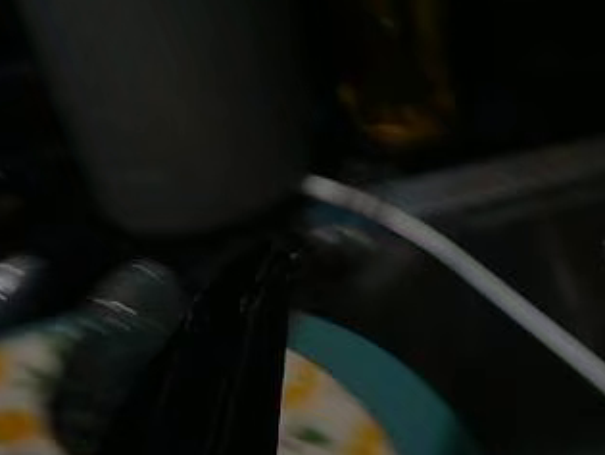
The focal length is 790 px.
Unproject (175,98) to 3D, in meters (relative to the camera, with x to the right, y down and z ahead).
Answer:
(-0.052, -0.054, 0.326)

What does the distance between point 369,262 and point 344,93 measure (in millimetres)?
101

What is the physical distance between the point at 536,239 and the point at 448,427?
0.209 meters

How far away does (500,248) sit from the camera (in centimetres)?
38.9

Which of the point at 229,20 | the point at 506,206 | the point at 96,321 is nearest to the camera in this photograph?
the point at 96,321

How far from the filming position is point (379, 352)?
0.231 metres

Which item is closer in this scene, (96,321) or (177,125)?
(96,321)

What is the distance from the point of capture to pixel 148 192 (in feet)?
1.159

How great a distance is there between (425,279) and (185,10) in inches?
6.53

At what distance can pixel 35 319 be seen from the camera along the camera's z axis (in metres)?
0.306

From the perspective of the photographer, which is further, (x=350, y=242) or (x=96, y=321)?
(x=350, y=242)

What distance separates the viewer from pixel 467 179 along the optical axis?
390mm

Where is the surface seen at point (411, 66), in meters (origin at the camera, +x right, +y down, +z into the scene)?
(0.055, -0.082, 0.387)

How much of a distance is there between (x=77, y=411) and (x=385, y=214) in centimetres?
18.2

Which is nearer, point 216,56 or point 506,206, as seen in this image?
point 216,56

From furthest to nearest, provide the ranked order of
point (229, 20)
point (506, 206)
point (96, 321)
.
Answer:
point (506, 206) > point (229, 20) > point (96, 321)

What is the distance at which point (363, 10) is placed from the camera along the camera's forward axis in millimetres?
373

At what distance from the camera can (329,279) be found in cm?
36.4

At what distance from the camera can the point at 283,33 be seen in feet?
1.126

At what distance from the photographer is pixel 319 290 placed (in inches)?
14.21

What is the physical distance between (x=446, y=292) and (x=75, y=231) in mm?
177

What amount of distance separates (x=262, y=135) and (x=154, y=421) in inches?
11.00

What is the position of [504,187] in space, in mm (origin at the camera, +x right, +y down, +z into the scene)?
(102, -20, 386)
